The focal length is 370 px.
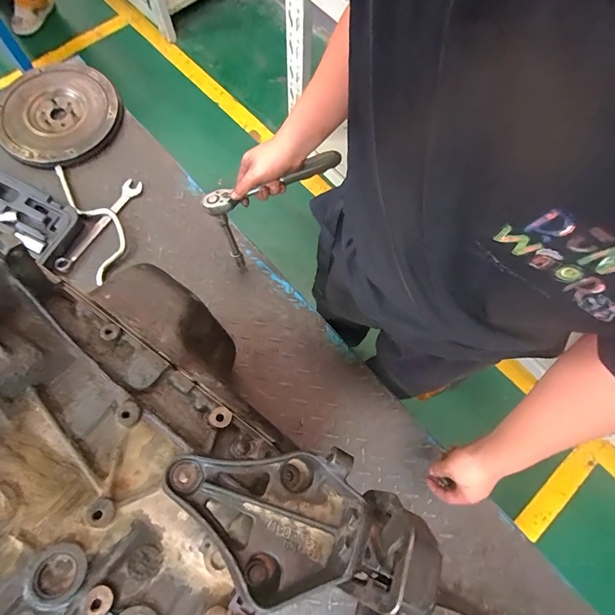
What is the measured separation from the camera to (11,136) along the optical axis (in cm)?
80.7

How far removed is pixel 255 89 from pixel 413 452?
1.895 metres

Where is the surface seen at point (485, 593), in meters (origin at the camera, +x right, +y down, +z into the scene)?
(0.282, 0.454, 0.584)

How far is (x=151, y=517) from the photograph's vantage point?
0.386 m

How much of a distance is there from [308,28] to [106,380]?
120.0 cm

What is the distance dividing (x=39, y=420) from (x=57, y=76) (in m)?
0.842

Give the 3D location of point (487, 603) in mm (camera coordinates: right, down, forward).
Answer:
(284, 467, 581)

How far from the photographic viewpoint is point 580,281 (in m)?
0.259

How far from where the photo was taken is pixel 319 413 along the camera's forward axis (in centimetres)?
67.3

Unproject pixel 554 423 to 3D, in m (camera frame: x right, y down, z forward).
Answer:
(0.278, 0.131, 0.414)

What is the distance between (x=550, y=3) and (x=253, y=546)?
0.422 meters

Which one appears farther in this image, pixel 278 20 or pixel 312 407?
pixel 278 20

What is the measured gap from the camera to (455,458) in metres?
0.521

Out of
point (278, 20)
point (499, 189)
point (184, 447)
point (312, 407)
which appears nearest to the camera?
point (499, 189)

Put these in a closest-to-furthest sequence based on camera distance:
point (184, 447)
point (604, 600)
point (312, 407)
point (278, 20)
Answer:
point (184, 447)
point (312, 407)
point (604, 600)
point (278, 20)

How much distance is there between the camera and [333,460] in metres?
0.364

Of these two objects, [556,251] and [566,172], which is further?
[556,251]

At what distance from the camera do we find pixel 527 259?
26.6 cm

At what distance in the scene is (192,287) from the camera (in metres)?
0.740

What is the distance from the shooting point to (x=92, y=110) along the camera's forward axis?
828 millimetres

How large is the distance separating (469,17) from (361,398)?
0.589 meters

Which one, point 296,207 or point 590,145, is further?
point 296,207

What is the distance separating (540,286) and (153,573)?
45.1cm
